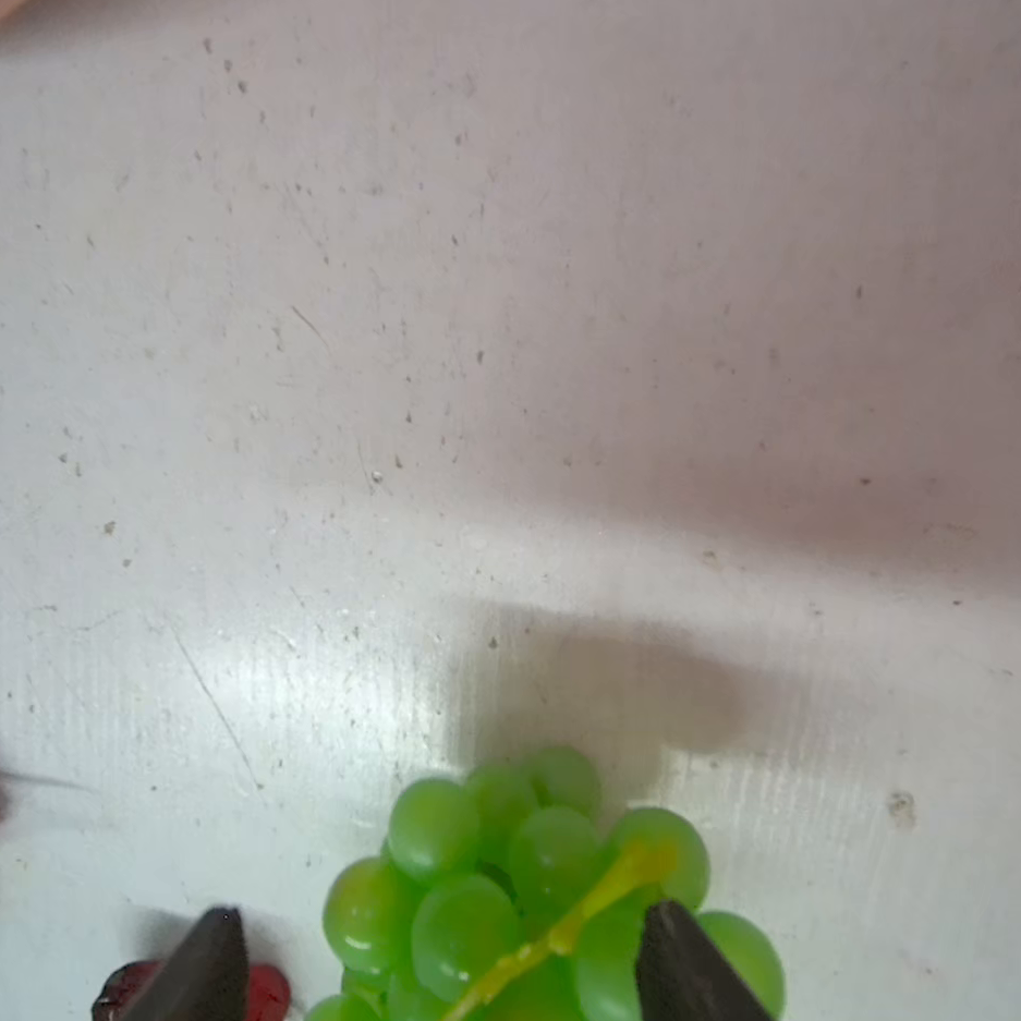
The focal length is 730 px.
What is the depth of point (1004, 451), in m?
0.138
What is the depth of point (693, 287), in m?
0.145
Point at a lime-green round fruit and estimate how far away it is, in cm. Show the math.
Position in the image: (430, 841)
Edge pixels: (388, 831), (479, 831)
Span in the image = 479 - 388 = 91 px
Actual span ~ 1.7 cm
Distance = focal length * actual span / span in the image = 730 * 1.7 / 91 = 13.6 cm
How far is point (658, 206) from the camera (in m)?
0.143
